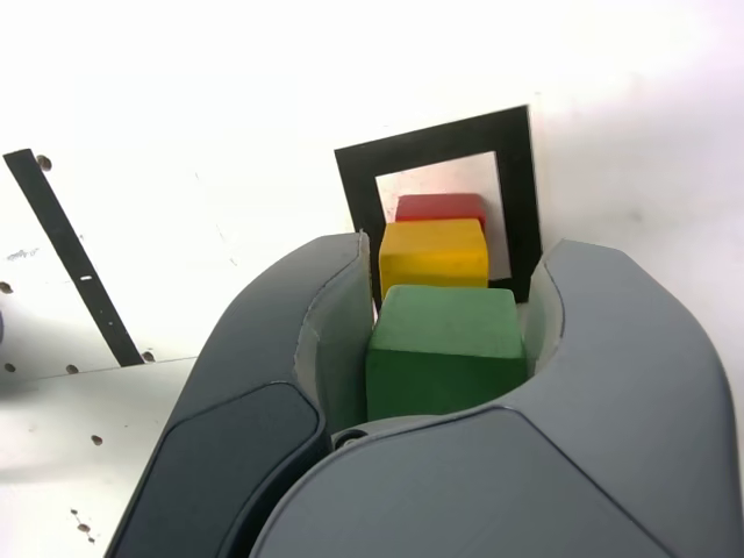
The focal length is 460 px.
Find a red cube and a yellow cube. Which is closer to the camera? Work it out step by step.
Red cube: at (427, 206), depth: about 22.6 cm
Yellow cube: at (443, 252), depth: about 17.1 cm
Depths: 17.1 < 22.6
Closer: yellow cube
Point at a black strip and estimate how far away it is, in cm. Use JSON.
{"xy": [21, 162], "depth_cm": 26.1}
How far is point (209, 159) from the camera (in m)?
0.246
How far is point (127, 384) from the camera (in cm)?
32.3
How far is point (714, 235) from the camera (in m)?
0.230
